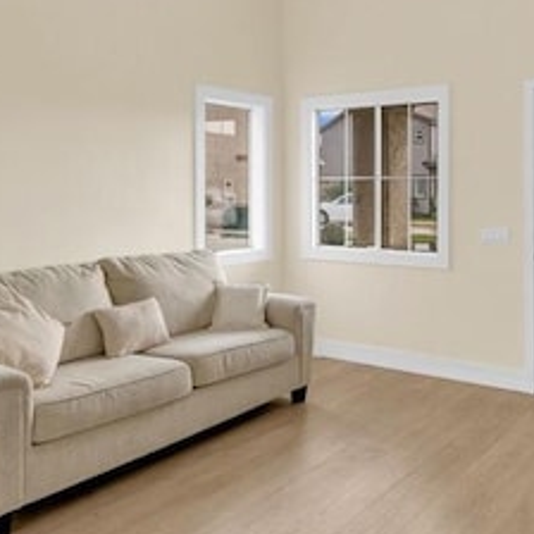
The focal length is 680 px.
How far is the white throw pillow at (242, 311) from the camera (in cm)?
425.8
